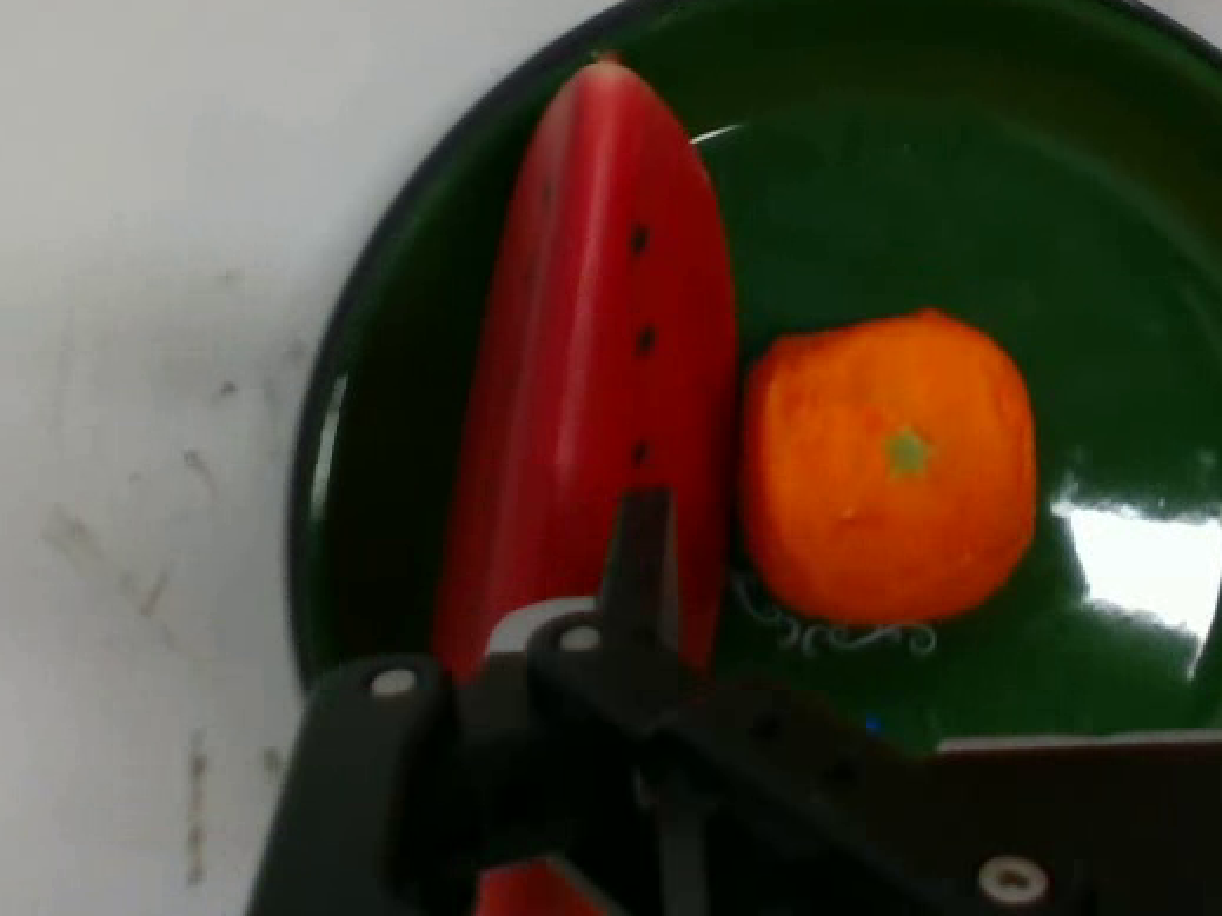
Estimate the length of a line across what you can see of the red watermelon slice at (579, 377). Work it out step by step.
Real size: about 4.7 cm
Opposite edges: (477, 361), (733, 401)
Size in the image = sqrt((733 - 477)^2 + (401 - 361)^2) = 259 px
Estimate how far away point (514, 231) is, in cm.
24.8
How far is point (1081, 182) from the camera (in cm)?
28.2
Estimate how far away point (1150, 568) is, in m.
0.275
